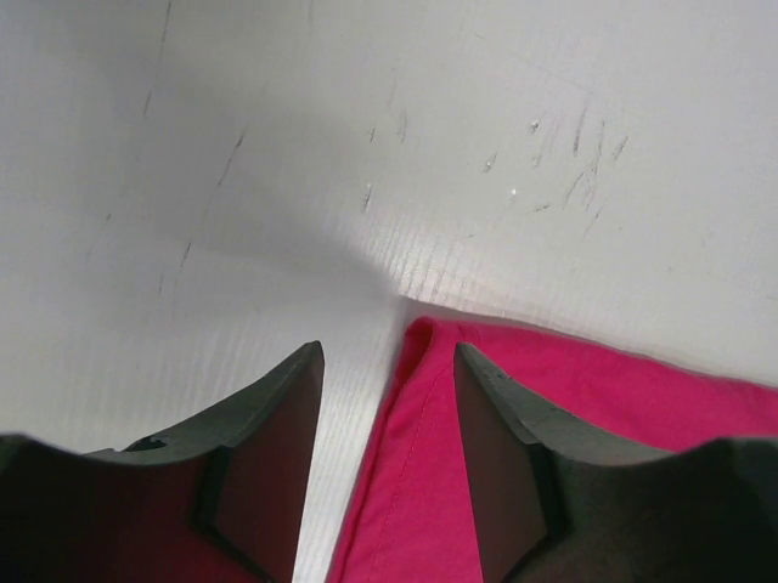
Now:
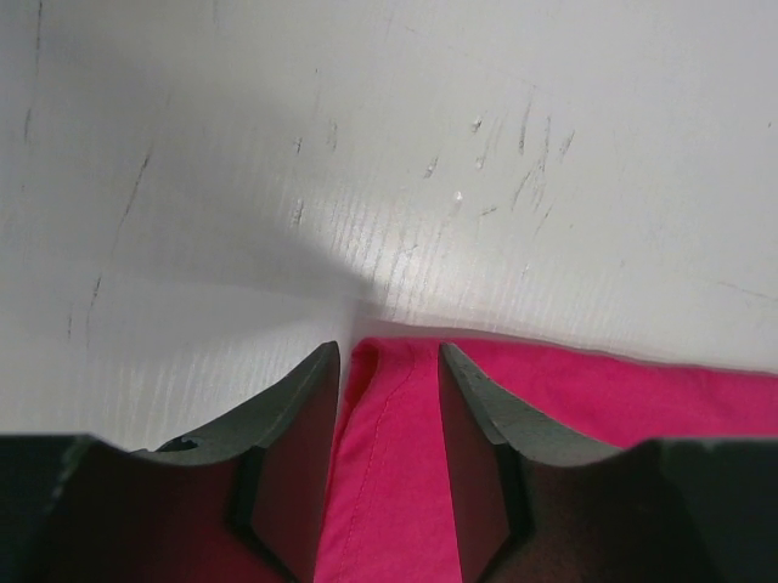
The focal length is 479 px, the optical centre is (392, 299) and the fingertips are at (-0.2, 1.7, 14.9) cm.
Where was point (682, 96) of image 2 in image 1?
[736, 109]
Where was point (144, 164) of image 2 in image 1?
[237, 143]
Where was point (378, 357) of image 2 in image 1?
[432, 335]
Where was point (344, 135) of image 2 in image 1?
[413, 128]
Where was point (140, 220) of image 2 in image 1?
[228, 194]
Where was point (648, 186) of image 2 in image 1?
[699, 195]
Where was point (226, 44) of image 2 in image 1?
[317, 43]
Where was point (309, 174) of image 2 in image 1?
[379, 161]
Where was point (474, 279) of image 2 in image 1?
[524, 272]
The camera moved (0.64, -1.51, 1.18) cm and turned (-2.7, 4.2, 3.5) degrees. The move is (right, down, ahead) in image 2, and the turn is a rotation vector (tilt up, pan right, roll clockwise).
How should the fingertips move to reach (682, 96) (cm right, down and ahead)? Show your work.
Same point in image 1: (736, 109)
Lens distortion: small
Without the rotation = (736, 109) rotated by (2.7, -4.2, -3.5) degrees = (679, 73)
Shift in y = 73 - 96 = -23 px
Pixels from centre = 73 - 299 = -226 px
Depth = (focal length * move down - pixels from centre * move ahead) / shift = (479 * (-1.51) - (-226) * 1.18) / (-23) = (-723.29 - (-266.68)) / (-23) = -456.61 / (-23) = 19.9 cm
Right of the camera ~ 12.3 cm
Down from the camera ~ -8.5 cm
Offset = (right, down, depth) - fingertips = (12.3, -8.5, 19.9) - (-0.2, 1.7, 14.9) = (12.5, -10.2, 5.0) cm
Between the fingers? no
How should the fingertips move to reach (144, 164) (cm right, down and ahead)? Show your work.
Same point in image 1: (237, 143)
Lens distortion: small
Without the rotation = (237, 143) rotated by (2.7, -4.2, -3.5) degrees = (184, 124)
Shift in x = 184 - 144 = 40 px
Pixels from centre = 184 - 392 = -208 px
Depth = (focal length * move right - pixels from centre * move ahead) / shift = (479 * 0.64 - (-208) * 1.18) / 40 = (306.56 - (-245.44)) / 40 = 552 / 40 = 13.8 cm
Right of the camera = (x - centre x) * depth / focal length = (144 - 392) * 13.8 / 479 = -7.1 cm
Down from the camera = (y - centre y) * depth / focal length = (164 - 299) * 13.8 / 479 = -3.9 cm
Offset = (right, down, depth) - fingertips = (-7.1, -3.9, 13.8) - (-0.2, 1.7, 14.9) = (-6.9, -5.6, -1.1) cm
Between the fingers? no
